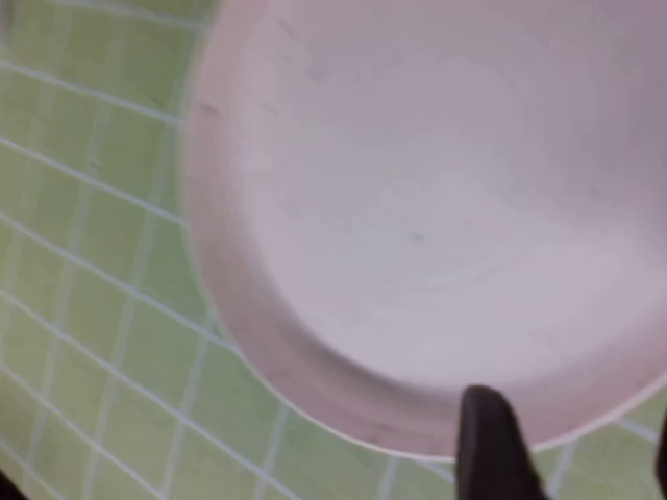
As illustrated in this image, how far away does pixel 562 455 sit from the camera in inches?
7.33

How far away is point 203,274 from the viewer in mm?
257

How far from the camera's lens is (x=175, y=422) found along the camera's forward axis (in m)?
0.271

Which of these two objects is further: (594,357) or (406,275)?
(406,275)

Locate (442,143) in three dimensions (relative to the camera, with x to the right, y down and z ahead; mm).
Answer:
(35, -38, 200)

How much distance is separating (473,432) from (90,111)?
256 millimetres

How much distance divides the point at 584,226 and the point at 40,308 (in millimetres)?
261

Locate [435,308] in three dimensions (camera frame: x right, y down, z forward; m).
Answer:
(0.034, 0.015, 0.204)

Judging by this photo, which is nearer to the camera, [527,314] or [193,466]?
[527,314]

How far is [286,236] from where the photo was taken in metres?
0.234

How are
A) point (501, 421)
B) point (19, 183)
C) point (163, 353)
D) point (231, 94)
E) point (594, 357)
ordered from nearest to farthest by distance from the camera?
point (501, 421) → point (594, 357) → point (231, 94) → point (163, 353) → point (19, 183)

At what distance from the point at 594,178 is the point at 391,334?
80 mm

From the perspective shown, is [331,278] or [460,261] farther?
[331,278]

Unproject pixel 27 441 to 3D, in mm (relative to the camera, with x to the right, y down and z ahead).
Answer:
(-158, 92, 332)

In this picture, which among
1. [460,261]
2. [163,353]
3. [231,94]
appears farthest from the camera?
[163,353]

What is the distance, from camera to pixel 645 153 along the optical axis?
0.171 metres

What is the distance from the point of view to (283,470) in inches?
9.46

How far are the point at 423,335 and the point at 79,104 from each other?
19.8 cm

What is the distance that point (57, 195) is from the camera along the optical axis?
308 mm

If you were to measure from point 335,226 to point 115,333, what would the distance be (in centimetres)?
12.9

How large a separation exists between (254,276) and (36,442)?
0.563 feet

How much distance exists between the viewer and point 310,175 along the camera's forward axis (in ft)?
0.743

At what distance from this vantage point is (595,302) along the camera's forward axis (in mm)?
177
